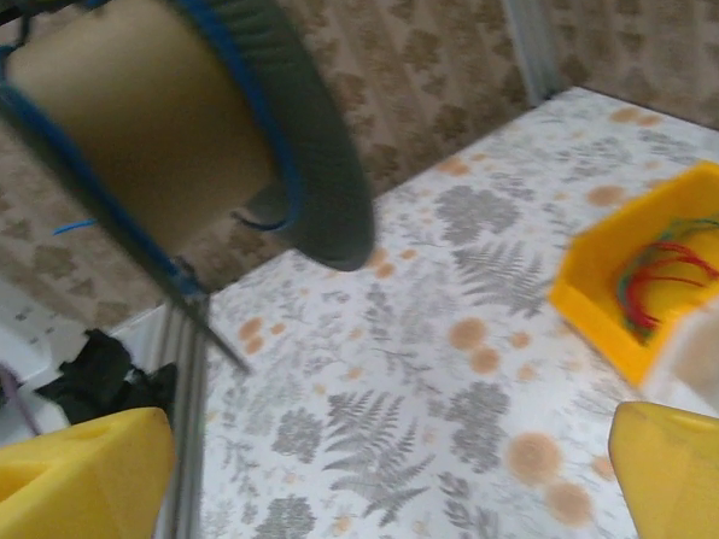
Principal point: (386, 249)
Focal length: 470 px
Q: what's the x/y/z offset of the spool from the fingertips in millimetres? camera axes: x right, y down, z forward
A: (-75, -79, 56)
